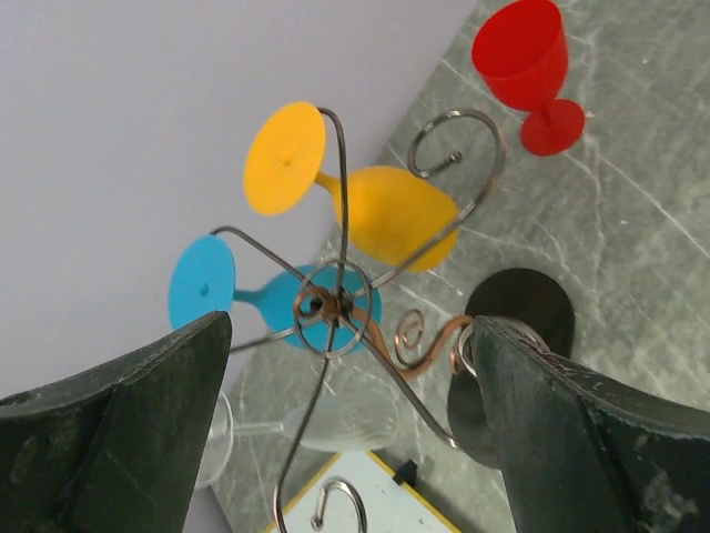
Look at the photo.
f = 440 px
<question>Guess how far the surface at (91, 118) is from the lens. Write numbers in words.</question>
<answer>Four hundred twenty-nine millimetres.</answer>
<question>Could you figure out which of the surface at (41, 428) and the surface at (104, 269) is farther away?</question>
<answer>The surface at (104, 269).</answer>
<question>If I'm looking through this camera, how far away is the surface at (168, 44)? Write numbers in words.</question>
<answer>Four hundred thirty-six millimetres.</answer>
